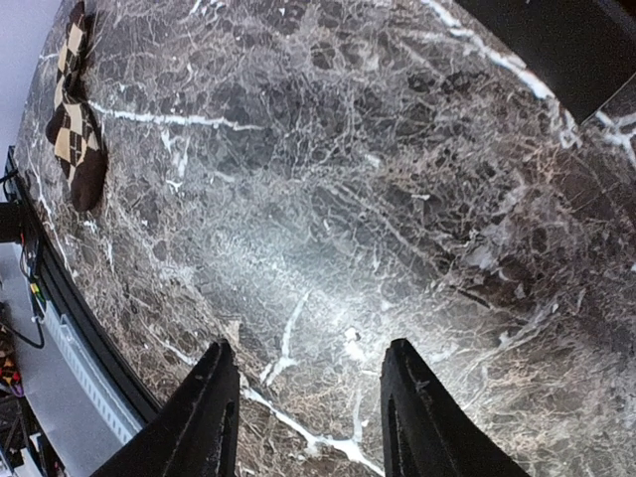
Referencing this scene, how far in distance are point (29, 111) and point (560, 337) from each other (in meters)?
0.694

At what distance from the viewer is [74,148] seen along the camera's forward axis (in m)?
0.301

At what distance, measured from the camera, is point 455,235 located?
14.5cm

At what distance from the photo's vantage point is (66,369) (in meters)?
0.357

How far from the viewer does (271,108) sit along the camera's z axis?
0.186 m

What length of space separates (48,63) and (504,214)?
60.2 centimetres

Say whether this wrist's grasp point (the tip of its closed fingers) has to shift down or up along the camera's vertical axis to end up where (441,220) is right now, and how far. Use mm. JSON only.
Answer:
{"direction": "up", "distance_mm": 39}

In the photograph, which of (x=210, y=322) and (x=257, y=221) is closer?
(x=257, y=221)

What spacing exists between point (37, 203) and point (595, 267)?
579 millimetres

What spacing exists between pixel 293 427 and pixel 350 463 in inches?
1.67

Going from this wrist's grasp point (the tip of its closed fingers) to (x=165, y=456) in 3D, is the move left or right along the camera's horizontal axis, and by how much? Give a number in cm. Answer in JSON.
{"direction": "left", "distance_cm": 2.2}

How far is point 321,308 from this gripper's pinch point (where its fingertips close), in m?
0.098

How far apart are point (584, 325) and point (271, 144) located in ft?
0.614

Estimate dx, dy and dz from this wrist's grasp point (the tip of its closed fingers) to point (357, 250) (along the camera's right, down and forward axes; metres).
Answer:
(0.023, -0.024, 0.087)

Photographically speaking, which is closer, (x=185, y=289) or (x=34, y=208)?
(x=185, y=289)

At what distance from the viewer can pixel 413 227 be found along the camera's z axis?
0.504ft

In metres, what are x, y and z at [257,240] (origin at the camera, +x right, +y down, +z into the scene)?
(-0.029, 0.001, 0.195)

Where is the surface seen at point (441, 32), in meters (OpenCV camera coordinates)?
(0.066, -0.102, 0.138)

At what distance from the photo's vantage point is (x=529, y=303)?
0.130 m

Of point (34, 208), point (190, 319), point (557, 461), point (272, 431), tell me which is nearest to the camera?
point (557, 461)

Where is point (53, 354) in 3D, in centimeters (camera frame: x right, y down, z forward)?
(-36.9, 16.6, 37.9)

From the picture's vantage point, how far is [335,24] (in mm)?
164

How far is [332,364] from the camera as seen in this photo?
0.582 ft

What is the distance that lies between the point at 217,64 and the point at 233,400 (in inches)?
8.19

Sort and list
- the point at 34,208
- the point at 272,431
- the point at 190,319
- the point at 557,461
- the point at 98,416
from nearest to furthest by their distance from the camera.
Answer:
1. the point at 557,461
2. the point at 272,431
3. the point at 190,319
4. the point at 98,416
5. the point at 34,208

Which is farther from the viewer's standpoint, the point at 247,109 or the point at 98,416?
the point at 98,416

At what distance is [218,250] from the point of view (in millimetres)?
210
